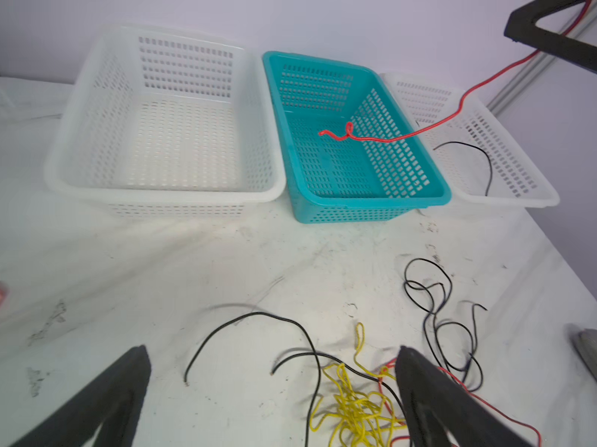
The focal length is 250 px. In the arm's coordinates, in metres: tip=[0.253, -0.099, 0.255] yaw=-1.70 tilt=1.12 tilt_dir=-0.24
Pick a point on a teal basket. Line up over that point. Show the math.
Teal basket: at (361, 201)
Going straight down, the gripper lands at: (225, 403)
Gap right in the picture ≈ 0.152 m
Gap up in the picture ≈ 0.205 m
Picture right, in the arm's axes = (cos(yaw), sin(yaw)) = (cos(-1.70), sin(-1.70)) = (-0.129, -0.992)
Picture up, in the arm's axes = (-sin(yaw), cos(yaw)) = (0.992, -0.129)
Move = gap right × picture right + gap up × picture up = 0.152 × (-0.129, -0.992) + 0.205 × (0.992, -0.129) = (0.184, -0.177) m
Goal = tip + move = (0.253, -0.099) + (0.184, -0.177) = (0.437, -0.276) m
Length of the move = √(0.184² + (-0.177)²) = 0.255 m
Lined up already (within 0.02 m)? 0.255 ≥ 0.02, so no
